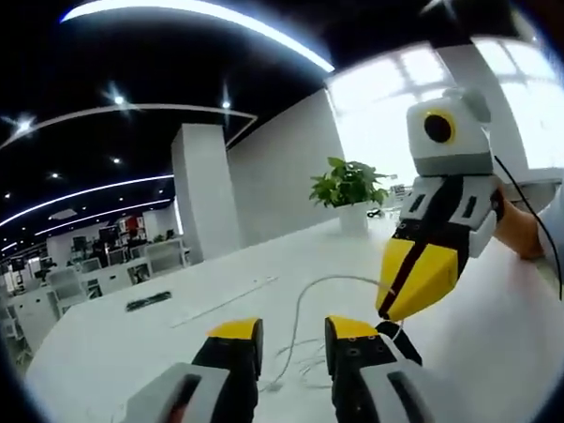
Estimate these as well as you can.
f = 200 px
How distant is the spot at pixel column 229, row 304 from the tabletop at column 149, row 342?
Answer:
approximately 18.8 cm
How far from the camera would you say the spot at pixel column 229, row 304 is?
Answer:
approximately 36.6 cm
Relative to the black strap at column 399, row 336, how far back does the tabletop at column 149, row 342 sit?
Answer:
approximately 9.6 cm
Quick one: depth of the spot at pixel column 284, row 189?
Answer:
approximately 308.3 cm
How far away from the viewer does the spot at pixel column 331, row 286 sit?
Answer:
approximately 35.2 cm
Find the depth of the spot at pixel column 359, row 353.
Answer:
approximately 6.5 cm
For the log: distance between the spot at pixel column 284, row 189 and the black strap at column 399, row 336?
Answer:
approximately 299.0 cm
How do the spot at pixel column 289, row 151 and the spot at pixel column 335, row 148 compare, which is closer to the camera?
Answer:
the spot at pixel column 335, row 148
